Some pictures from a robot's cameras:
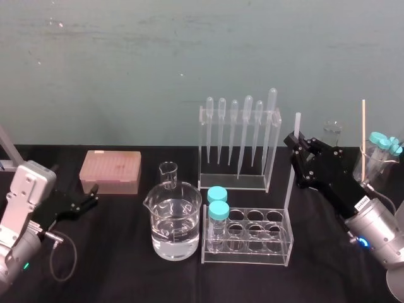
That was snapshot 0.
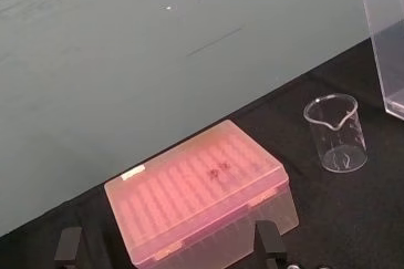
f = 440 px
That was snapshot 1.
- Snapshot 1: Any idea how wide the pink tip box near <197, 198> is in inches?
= 4.6
